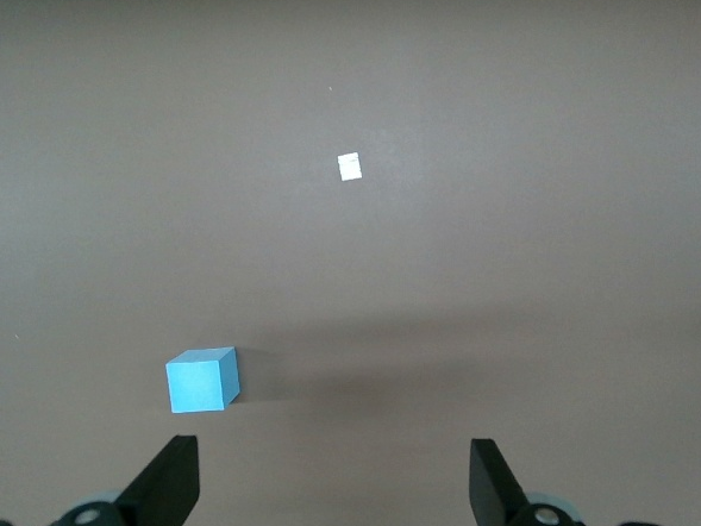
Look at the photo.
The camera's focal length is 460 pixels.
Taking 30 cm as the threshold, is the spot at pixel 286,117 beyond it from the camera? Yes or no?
Yes
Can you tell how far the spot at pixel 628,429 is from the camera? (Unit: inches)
Approximately 22.0 in
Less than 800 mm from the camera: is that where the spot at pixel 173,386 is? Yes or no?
Yes
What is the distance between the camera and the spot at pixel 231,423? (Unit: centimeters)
Approximately 59.3 cm
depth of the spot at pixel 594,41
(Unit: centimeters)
Approximately 51.1 cm
